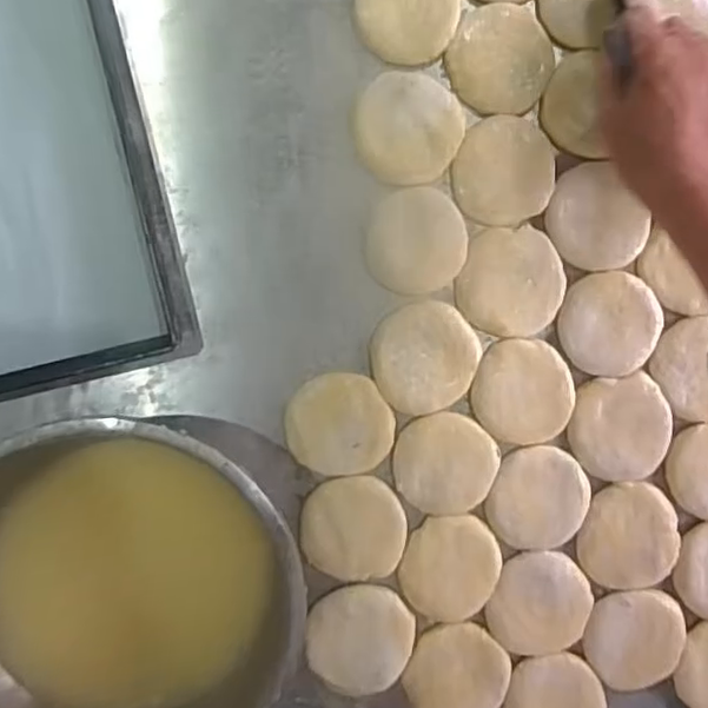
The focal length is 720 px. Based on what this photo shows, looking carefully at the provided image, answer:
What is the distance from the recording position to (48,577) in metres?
0.519

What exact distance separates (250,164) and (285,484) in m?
0.251

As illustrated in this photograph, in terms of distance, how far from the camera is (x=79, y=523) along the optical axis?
1.716 ft

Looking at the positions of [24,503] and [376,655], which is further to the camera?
[376,655]

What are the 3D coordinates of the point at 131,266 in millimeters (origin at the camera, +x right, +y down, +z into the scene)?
(-162, -66, 556)

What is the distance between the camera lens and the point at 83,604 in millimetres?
535

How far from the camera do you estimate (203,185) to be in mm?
561

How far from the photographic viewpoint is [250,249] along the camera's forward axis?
575mm

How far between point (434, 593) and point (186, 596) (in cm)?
18.9

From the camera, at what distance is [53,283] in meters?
0.559

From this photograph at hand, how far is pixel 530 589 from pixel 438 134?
1.200 ft

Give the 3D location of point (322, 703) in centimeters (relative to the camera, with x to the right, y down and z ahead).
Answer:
(-2.1, 27.4, 58.9)

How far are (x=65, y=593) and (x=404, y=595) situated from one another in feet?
0.795

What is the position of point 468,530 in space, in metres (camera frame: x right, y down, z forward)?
(0.092, 0.137, 0.565)

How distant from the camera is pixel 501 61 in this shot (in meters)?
0.547

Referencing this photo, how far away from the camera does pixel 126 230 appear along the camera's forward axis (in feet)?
1.817

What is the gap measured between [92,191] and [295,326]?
7.03 inches

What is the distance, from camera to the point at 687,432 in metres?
0.565

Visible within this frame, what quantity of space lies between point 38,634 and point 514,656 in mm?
349
